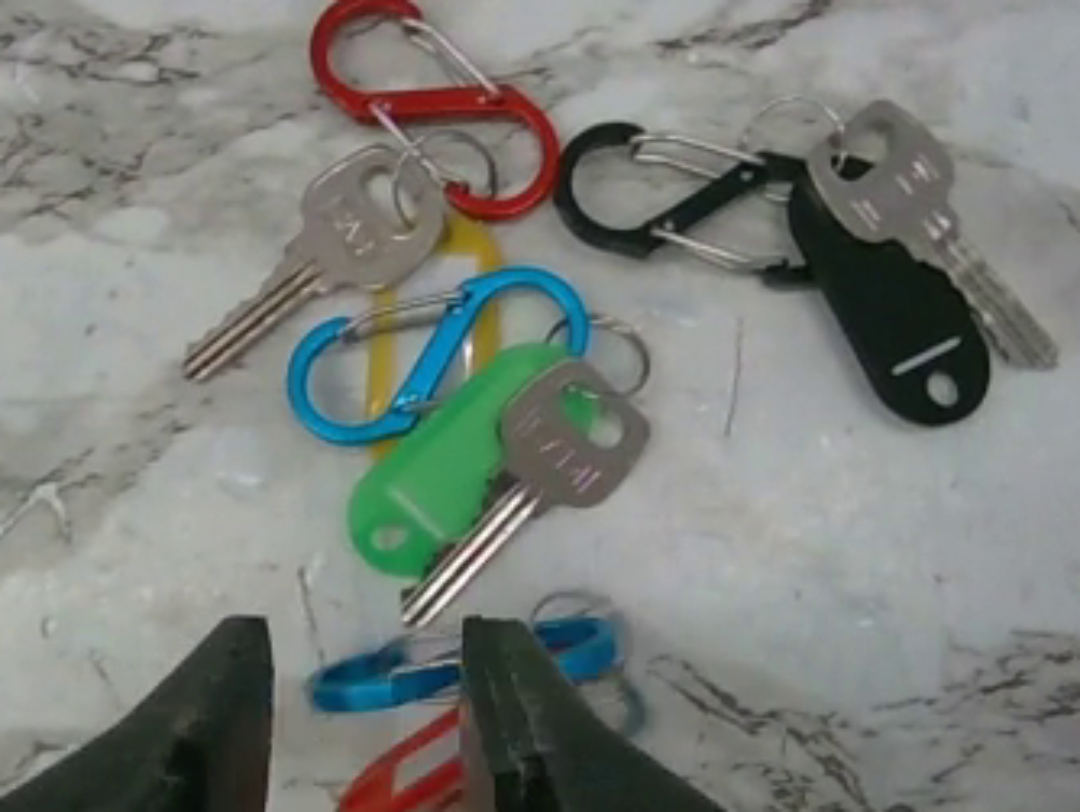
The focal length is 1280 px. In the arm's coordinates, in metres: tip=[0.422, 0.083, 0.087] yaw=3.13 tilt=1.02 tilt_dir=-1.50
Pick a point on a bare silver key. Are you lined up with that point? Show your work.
Bare silver key: pixel (357, 244)
Going straight down, the gripper lands at: (434, 644)
Offset right in the image ≈ -0.012 m
Offset up in the image ≈ 0.070 m
Image right, in the arm's axes = (cos(yaw), sin(yaw)) = (cos(3.13), sin(3.13)) = (-1.000, 0.012)
Image up, in the arm's axes = (-sin(yaw), cos(yaw)) = (-0.012, -1.000)
Move = offset right · image right + offset up · image up = -0.012 · (-1.000, 0.012) + 0.070 · (-0.012, -1.000) = (0.011, -0.070) m
New position = tip + move = (0.422, 0.083) + (0.011, -0.070) = (0.433, 0.013) m
Length of the move = √(0.011² + (-0.070)²) = 0.071 m
Lined up (within 0.02 m)? 0.071 ≥ 0.02, so no
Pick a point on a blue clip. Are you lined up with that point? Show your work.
Blue clip: pixel (486, 286)
Going straight down, the gripper lands at: (434, 644)
Offset right in the image ≈ 0.011 m
Offset up in the image ≈ 0.060 m
Image right, in the arm's axes = (cos(yaw), sin(yaw)) = (cos(3.13), sin(3.13)) = (-1.000, 0.012)
Image up, in the arm's axes = (-sin(yaw), cos(yaw)) = (-0.012, -1.000)
Move = offset right · image right + offset up · image up = 0.011 · (-1.000, 0.012) + 0.060 · (-0.012, -1.000) = (-0.012, -0.060) m
New position = tip + move = (0.422, 0.083) + (-0.012, -0.060) = (0.410, 0.023) m
Length of the move = √((-0.012)² + (-0.060)²) = 0.061 m
Lined up (within 0.02 m)? 0.061 ≥ 0.02, so no
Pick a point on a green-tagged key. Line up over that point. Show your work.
Green-tagged key: pixel (421, 496)
Going straight down, the gripper lands at: (434, 644)
Offset right in the image ≈ 0.000 m
Offset up in the image ≈ 0.024 m
Image right, in the arm's axes = (cos(yaw), sin(yaw)) = (cos(3.13), sin(3.13)) = (-1.000, 0.012)
Image up, in the arm's axes = (-sin(yaw), cos(yaw)) = (-0.012, -1.000)
Move = offset right · image right + offset up · image up = 0.000 · (-1.000, 0.012) + 0.024 · (-0.012, -1.000) = (0.000, -0.024) m
New position = tip + move = (0.422, 0.083) + (0.000, -0.024) = (0.422, 0.059) m
Length of the move = √(0.000² + (-0.024)²) = 0.024 m
Lined up already (within 0.02 m)? 0.024 ≥ 0.02, so no
